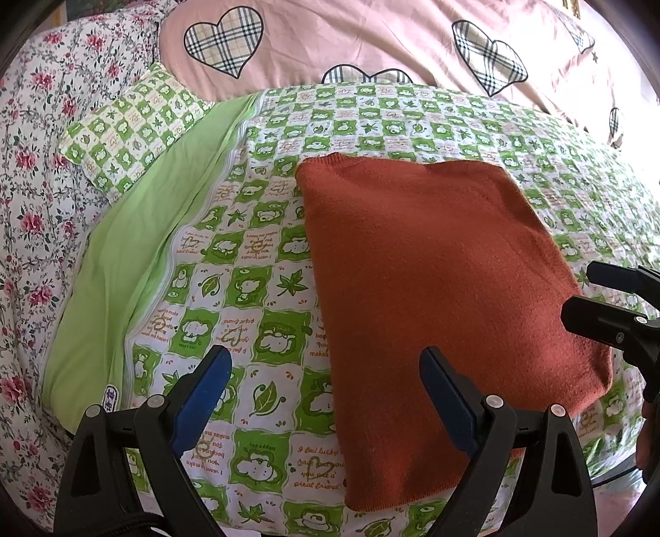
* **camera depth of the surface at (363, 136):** 35.4 centimetres
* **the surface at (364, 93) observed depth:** 41.4 centimetres
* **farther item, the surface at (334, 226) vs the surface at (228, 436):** the surface at (334, 226)
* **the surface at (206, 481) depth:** 12.5 centimetres
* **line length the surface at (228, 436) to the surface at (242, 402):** 2.9 centimetres
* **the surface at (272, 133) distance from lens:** 38.4 centimetres
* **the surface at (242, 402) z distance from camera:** 16.1 centimetres
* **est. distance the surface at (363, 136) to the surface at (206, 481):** 45.9 centimetres
